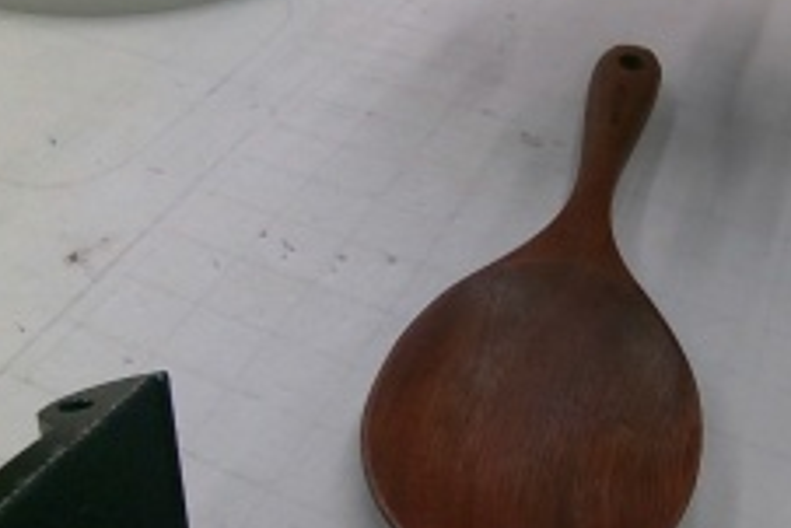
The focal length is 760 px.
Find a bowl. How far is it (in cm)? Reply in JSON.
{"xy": [540, 424], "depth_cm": 16.9}
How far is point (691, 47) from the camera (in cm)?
30.5
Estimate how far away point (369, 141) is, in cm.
25.3
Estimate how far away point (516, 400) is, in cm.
17.3
